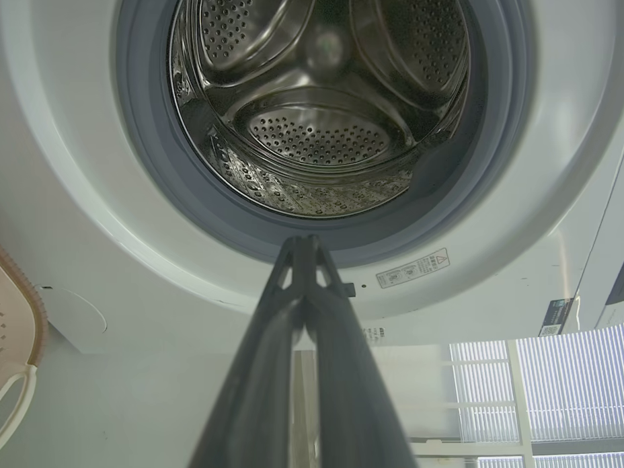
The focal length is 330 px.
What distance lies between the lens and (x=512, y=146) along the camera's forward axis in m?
0.284

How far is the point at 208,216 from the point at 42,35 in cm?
21.0

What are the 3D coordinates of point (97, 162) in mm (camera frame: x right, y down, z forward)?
(-218, -73, 332)

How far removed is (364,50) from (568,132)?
1.359 ft

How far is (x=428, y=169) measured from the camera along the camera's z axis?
360 millimetres

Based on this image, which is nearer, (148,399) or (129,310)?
(129,310)

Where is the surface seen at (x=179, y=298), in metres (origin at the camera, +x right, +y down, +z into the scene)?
(-0.167, 0.081, 0.418)

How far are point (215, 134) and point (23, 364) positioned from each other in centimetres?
48.1

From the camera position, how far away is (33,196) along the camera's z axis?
34.2 cm

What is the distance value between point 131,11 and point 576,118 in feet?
1.192

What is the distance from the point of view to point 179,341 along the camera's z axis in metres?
0.483

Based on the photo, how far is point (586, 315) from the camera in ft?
1.239

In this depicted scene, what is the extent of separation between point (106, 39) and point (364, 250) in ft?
1.007

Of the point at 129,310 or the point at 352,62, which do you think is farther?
the point at 352,62

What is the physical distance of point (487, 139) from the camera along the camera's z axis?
280 mm

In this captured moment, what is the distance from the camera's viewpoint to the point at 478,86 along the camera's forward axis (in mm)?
263

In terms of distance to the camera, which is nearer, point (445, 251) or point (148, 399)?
point (445, 251)

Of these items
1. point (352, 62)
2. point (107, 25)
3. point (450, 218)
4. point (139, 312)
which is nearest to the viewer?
point (107, 25)

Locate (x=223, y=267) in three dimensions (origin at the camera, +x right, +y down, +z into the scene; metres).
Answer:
(-0.108, 0.042, 0.407)

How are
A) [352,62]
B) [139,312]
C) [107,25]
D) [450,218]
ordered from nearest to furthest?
[107,25]
[450,218]
[139,312]
[352,62]

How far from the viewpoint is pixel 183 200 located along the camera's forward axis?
1.150ft

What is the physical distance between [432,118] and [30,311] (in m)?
0.696

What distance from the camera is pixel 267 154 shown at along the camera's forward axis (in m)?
0.721
